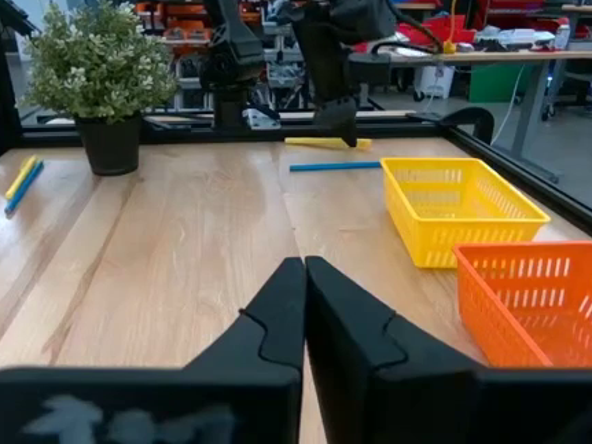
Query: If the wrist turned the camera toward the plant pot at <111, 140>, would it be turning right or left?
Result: left
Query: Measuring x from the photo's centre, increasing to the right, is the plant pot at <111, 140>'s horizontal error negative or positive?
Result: negative
